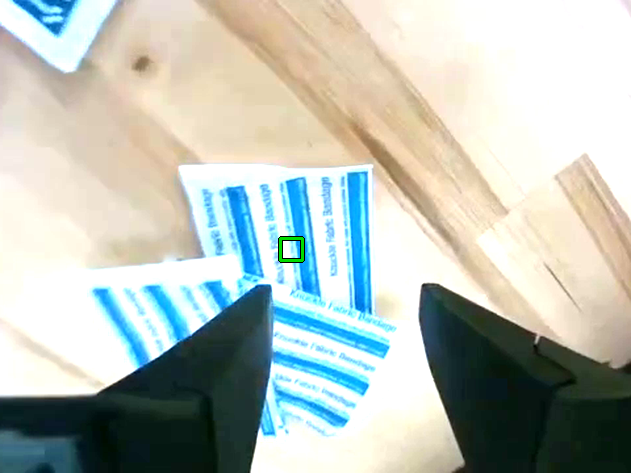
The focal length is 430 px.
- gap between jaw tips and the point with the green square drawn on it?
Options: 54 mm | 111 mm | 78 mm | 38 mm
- 38 mm
